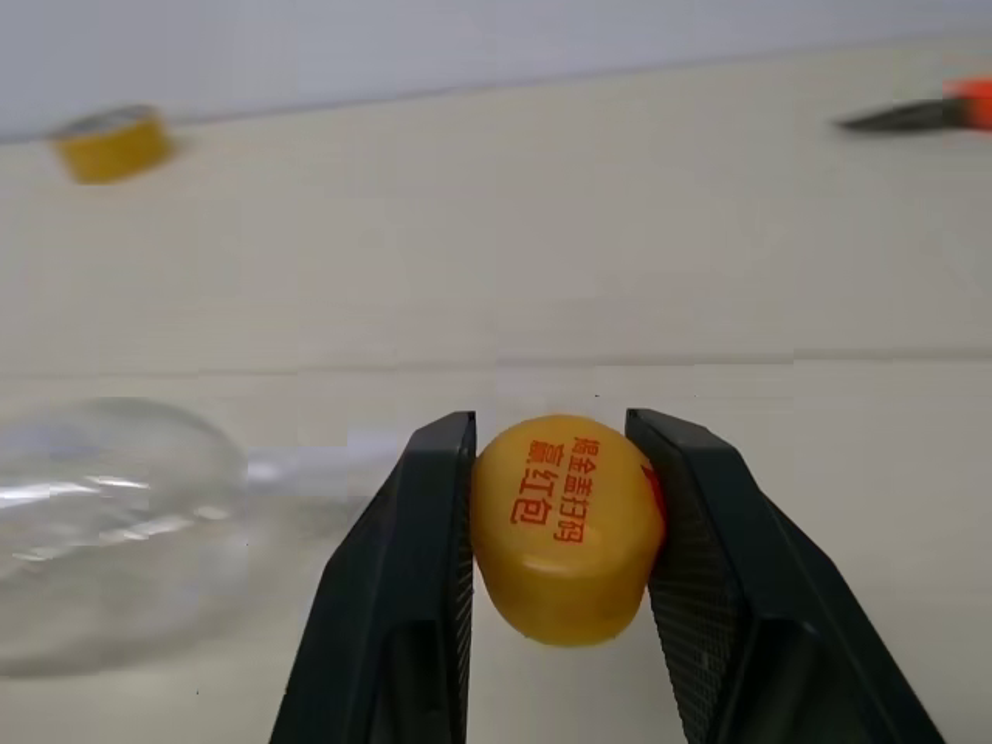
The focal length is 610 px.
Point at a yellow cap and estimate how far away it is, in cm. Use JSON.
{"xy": [566, 495], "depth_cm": 7.7}
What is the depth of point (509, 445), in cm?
8.5
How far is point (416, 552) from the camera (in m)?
0.06
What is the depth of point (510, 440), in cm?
8.6
